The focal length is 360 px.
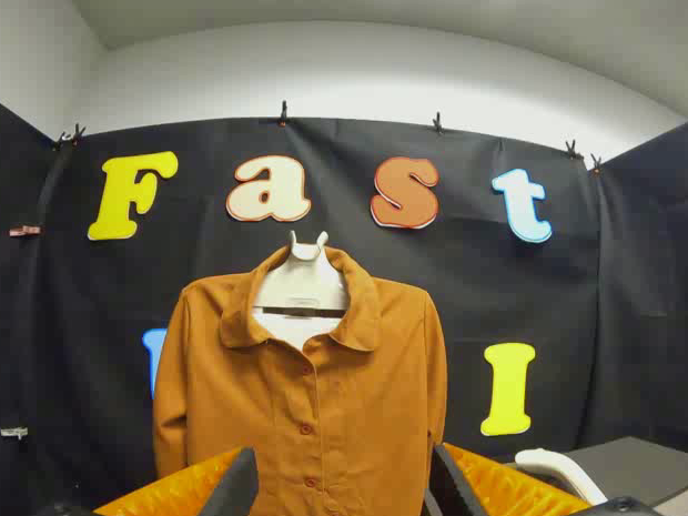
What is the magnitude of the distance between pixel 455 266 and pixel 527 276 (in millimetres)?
250

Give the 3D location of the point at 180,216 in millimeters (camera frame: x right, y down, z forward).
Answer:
(-479, -149, 992)

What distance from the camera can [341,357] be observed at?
1.593 ft

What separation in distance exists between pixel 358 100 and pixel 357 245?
2.396 ft

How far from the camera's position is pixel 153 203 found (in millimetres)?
995

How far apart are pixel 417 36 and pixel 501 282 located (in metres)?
1.49

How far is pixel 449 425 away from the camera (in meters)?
0.87

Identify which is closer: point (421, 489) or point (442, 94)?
point (421, 489)

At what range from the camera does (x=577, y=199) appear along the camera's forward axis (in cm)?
113.1

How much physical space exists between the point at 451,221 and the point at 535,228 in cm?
30.1

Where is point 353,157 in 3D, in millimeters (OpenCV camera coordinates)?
(28, -357, 1079)

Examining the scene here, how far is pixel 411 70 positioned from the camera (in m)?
1.40

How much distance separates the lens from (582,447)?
88.4cm

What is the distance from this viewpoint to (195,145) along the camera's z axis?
1.07m

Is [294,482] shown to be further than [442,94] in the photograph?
No

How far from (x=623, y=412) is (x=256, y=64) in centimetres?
204.0

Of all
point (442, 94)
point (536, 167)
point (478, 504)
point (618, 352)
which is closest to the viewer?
point (478, 504)

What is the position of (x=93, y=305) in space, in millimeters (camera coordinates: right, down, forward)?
(-736, 136, 878)

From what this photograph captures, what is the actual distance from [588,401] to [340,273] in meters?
1.06

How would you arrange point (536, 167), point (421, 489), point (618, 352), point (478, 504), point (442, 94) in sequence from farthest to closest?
point (442, 94) → point (536, 167) → point (618, 352) → point (421, 489) → point (478, 504)

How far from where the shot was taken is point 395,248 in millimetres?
1009

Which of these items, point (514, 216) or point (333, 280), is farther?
point (514, 216)

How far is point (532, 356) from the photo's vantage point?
0.96m
